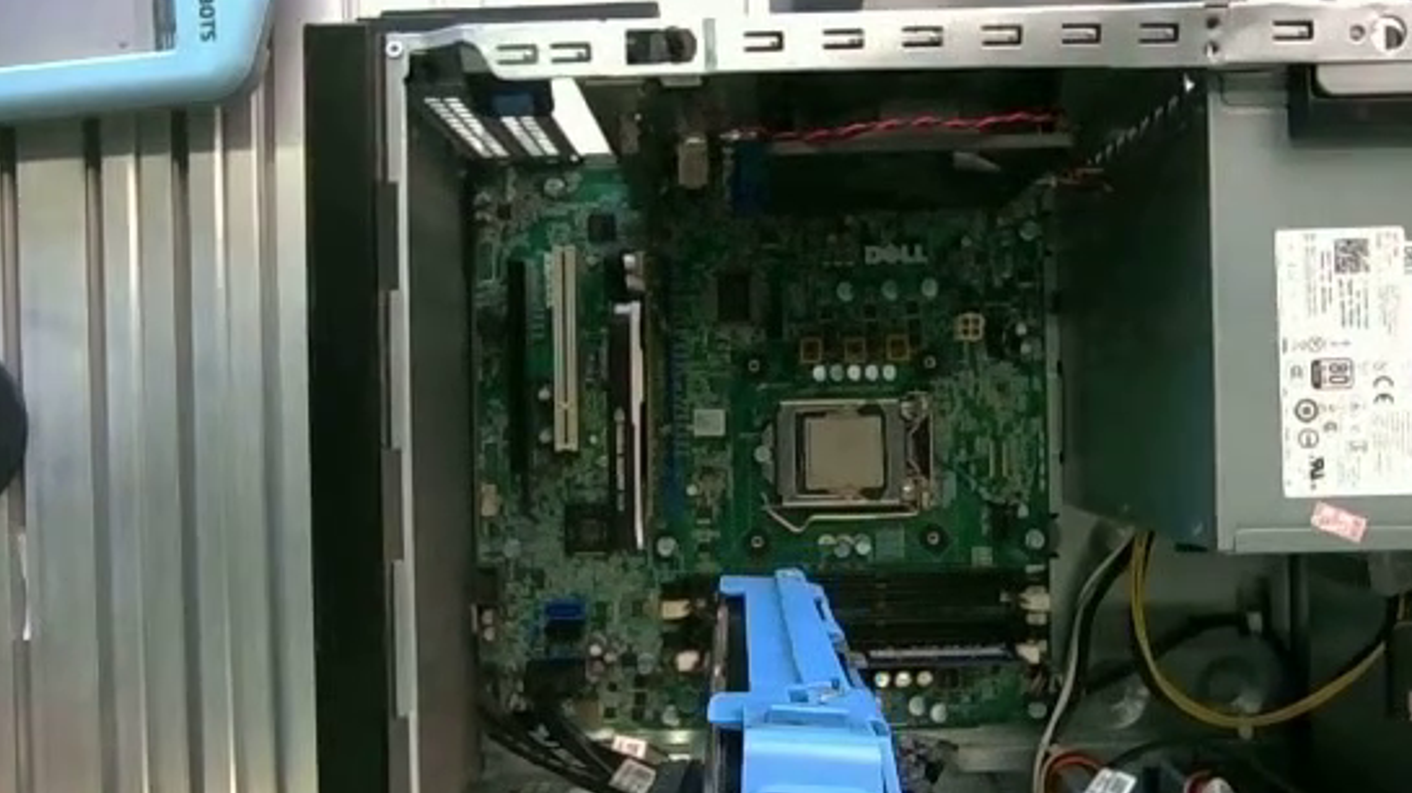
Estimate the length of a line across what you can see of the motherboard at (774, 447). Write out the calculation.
Actual size ≈ 24.2 cm
Edge pixels: (480, 447), (1047, 447)
Apparent size = 1047 - 480 = 567 px
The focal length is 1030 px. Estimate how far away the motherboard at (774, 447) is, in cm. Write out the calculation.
Distance = focal length · actual size / apparent size = 1030 · 24.2 / 567 = 44.0 cm
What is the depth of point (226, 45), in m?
0.418
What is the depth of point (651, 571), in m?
0.437
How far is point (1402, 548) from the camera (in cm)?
29.3
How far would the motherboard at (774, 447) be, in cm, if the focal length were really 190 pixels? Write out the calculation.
Distance = focal length · actual size / apparent size = 190 · 24.2 / 567 = 8.1 cm
